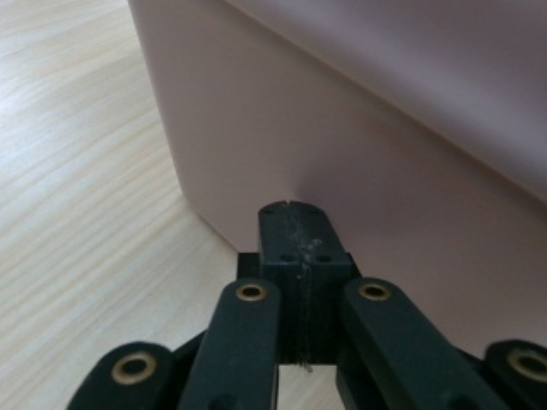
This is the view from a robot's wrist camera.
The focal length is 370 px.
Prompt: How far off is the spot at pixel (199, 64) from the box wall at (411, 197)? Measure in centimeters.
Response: The direct distance between the box wall at (411, 197) and the spot at pixel (199, 64) works out to 6.1 centimeters.

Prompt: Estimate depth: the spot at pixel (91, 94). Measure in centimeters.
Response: The camera is separated from the spot at pixel (91, 94) by 23.6 centimeters.

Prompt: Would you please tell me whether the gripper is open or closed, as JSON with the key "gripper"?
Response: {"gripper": "closed"}

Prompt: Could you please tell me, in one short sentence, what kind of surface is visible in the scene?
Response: It is a light surface with a wood-grain pattern.

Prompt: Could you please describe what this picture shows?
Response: A black robotic gripper with its fingertips together is in front of a large, smooth, pale pinkish object on a light wood-grain surface.

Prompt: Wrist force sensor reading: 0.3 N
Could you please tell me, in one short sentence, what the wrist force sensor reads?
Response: The wrist force sensor reads 0.3 N.

